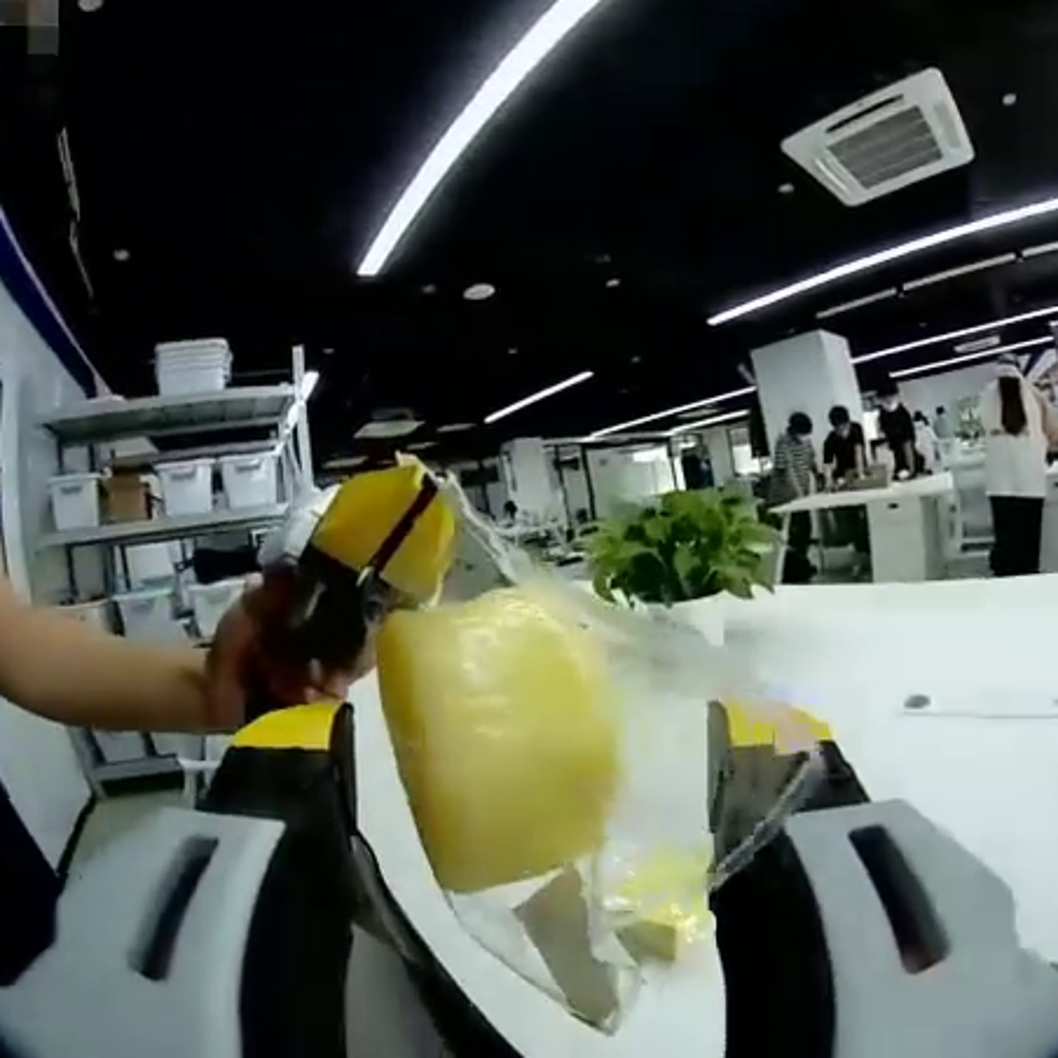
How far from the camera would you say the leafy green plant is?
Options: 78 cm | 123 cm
78 cm
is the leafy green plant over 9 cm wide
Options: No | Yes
Yes
